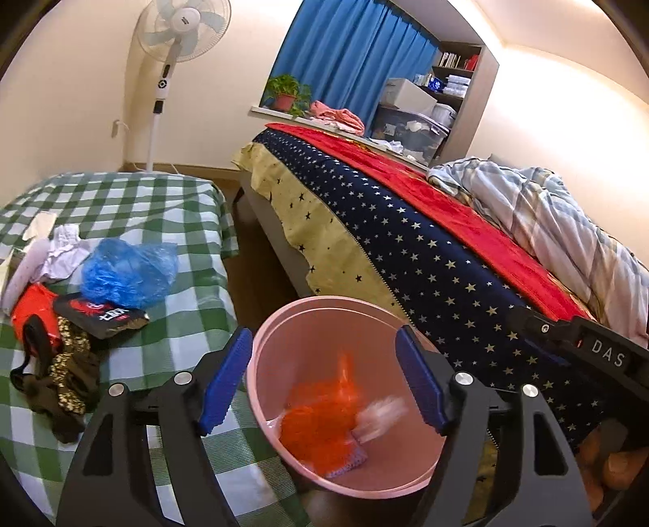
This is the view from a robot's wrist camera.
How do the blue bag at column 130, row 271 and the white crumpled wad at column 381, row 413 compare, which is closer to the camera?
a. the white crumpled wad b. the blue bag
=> b.
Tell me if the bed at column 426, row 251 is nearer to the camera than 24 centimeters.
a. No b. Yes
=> a.
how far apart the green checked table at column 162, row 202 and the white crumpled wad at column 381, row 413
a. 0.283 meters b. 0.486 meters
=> b.
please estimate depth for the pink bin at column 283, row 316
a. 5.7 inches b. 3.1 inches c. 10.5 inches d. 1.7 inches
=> c.
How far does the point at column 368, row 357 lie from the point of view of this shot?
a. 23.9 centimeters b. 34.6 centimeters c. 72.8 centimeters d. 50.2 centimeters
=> b.
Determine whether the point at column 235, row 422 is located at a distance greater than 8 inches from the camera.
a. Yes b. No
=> b.
